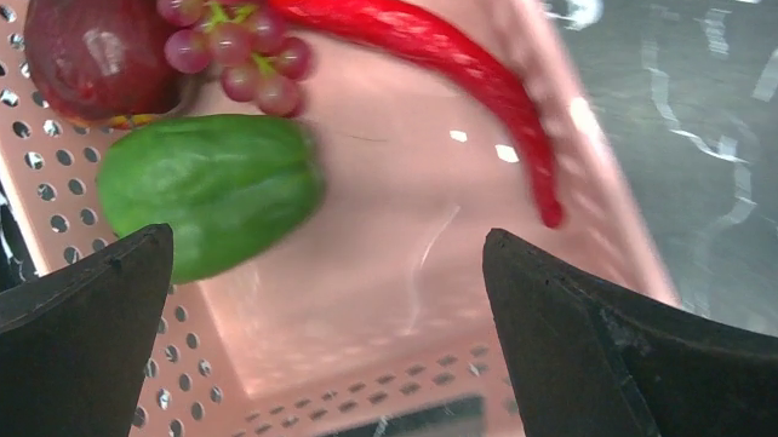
The green vegetable at <211, 191> sits 0.203 m from the camera.
Width-wise, the green vegetable at <211, 191> comes in at 0.088 m.
The picture puts the pink basket at <411, 282> at a depth of 0.245 m.
